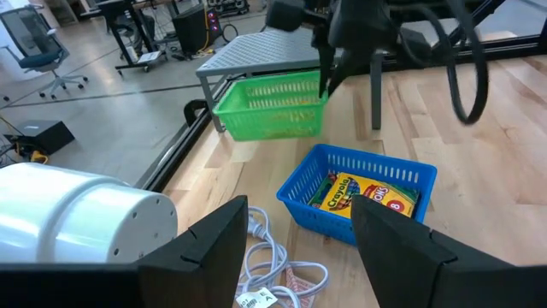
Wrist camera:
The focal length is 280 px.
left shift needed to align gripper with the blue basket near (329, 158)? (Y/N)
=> N
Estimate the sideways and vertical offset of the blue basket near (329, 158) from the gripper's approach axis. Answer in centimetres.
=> 6.3cm to the right / 7.8cm down
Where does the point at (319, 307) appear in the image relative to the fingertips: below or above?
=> below
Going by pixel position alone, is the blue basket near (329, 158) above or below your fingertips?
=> above
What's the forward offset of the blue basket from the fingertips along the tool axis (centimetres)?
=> 26.3cm
